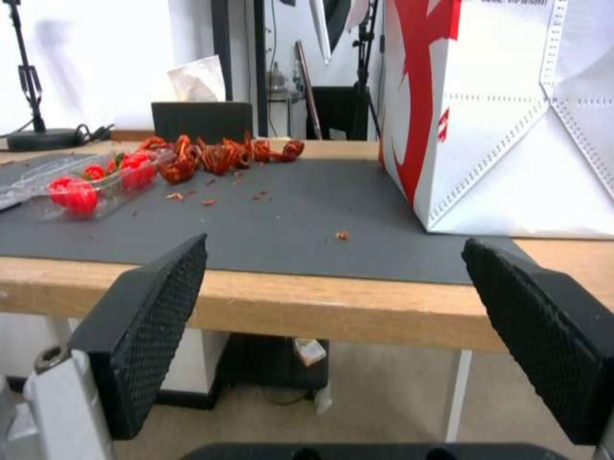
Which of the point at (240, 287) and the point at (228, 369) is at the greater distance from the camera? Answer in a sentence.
Ranking the point at (240, 287) and the point at (228, 369) by depth, the farther comes out as the point at (228, 369).
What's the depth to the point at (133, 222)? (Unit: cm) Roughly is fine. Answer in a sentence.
The z-distance from the camera to the point at (133, 222) is 33 cm.
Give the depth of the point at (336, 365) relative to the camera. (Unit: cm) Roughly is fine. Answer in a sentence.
The camera is separated from the point at (336, 365) by 132 cm.
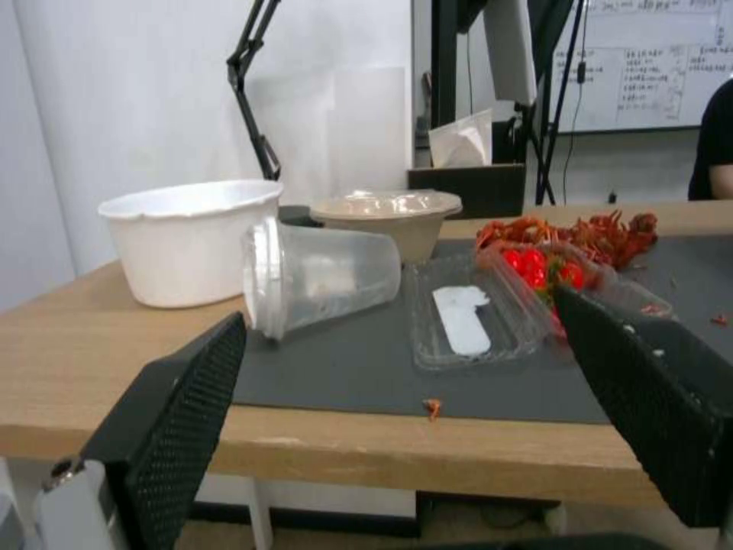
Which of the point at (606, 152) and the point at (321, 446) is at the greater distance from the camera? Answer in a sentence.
Ranking the point at (606, 152) and the point at (321, 446) by depth, the farther comes out as the point at (606, 152).
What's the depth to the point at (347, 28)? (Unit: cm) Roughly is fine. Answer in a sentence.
The z-distance from the camera to the point at (347, 28) is 79 cm.
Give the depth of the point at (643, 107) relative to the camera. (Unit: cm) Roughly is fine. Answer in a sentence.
The camera is separated from the point at (643, 107) by 231 cm.
